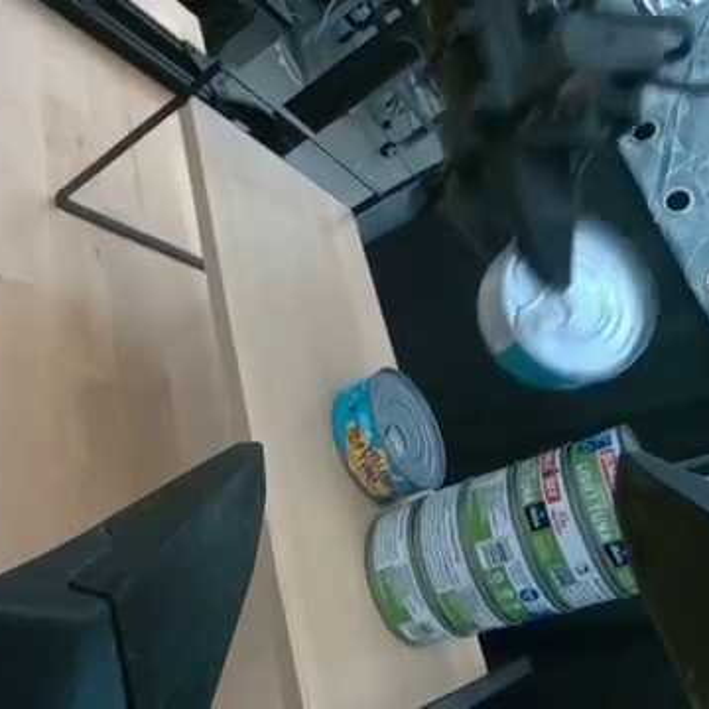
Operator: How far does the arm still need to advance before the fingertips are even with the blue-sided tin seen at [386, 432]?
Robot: ~25.1 centimetres.
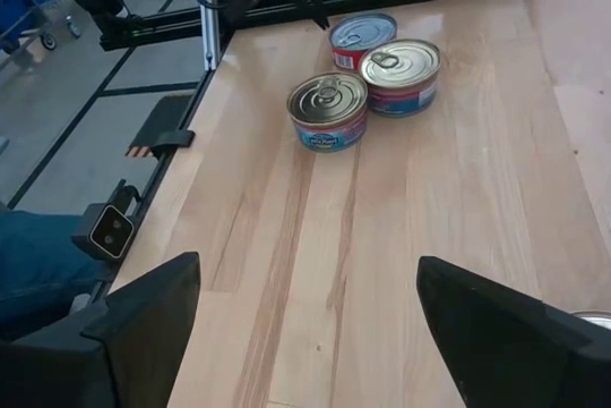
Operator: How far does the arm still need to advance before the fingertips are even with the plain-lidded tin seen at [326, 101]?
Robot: ~30.2 centimetres.
